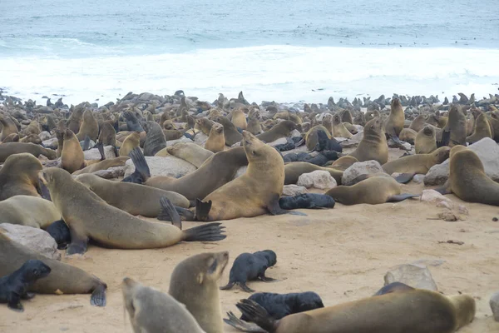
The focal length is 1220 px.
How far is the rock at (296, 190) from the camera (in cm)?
1373.4
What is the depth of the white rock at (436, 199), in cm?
1305.0
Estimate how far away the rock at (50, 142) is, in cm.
2150.0
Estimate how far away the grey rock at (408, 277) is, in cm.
741.3
